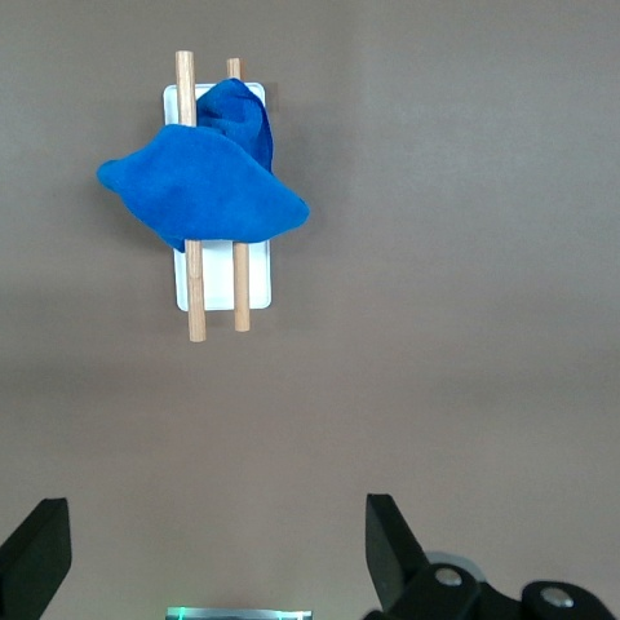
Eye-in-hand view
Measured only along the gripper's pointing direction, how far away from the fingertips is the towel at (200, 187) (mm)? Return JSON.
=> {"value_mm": 252}
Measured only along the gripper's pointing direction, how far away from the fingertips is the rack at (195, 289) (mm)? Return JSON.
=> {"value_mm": 281}
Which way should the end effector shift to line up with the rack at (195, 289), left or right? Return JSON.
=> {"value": "left"}
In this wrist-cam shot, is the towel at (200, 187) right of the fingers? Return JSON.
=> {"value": false}
